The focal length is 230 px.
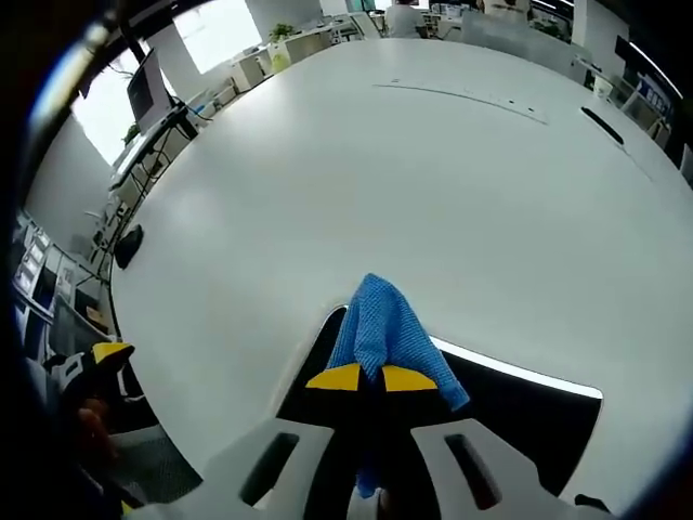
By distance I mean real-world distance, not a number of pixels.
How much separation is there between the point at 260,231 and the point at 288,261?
51 millimetres

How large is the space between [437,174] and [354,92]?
255 mm

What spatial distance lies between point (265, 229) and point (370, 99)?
0.258 m

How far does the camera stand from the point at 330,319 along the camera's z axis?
0.483 feet

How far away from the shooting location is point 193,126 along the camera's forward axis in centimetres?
54.1

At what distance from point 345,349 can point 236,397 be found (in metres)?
0.110

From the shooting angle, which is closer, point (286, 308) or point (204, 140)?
point (286, 308)

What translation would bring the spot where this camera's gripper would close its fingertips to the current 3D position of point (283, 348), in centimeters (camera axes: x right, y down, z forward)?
(-6.5, 0.5, 2.0)

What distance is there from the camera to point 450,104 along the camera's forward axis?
247 millimetres

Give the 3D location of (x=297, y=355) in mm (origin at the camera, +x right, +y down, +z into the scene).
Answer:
(-42, 63, 143)

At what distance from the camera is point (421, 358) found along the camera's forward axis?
0.337 feet

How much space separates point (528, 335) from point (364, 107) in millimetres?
331

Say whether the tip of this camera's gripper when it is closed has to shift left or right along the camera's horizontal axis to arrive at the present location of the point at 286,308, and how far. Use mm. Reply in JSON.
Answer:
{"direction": "left", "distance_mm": 65}

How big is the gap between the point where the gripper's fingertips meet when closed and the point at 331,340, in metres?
0.032

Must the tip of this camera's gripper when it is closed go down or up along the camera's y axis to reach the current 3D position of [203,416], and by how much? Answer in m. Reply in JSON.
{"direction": "down", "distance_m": 0.080}

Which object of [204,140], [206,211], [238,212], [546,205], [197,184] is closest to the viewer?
[546,205]

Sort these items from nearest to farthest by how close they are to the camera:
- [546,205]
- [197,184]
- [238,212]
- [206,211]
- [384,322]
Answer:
[384,322] → [546,205] → [238,212] → [206,211] → [197,184]

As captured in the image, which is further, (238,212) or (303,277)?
(238,212)

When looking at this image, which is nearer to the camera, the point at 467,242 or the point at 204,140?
the point at 467,242

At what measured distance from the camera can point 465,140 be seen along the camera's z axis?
0.205 m

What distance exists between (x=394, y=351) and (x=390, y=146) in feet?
0.662

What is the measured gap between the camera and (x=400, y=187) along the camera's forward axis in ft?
0.620

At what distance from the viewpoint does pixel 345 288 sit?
0.518 feet

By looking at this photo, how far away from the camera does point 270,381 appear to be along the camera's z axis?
0.138 m

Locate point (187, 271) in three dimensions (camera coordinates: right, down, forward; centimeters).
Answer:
(-19.2, 0.9, 20.4)

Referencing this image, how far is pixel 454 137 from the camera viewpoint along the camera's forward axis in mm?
210

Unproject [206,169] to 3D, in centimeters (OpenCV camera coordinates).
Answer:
(-26.0, -16.0, 30.1)
